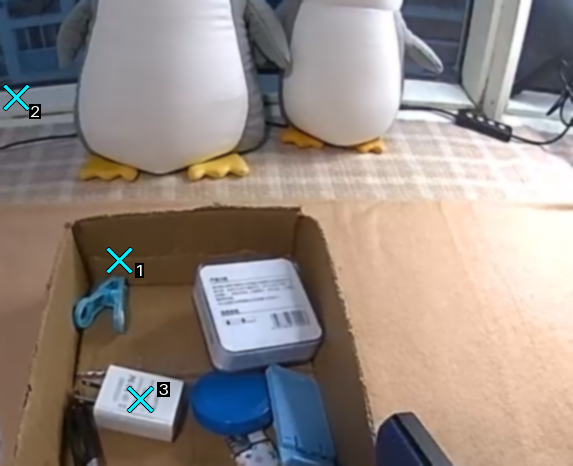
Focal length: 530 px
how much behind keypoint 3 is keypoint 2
Approx. 28.7 centimeters
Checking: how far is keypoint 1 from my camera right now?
Approx. 37.1 centimeters
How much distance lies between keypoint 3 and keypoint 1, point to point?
Approx. 11.9 centimeters
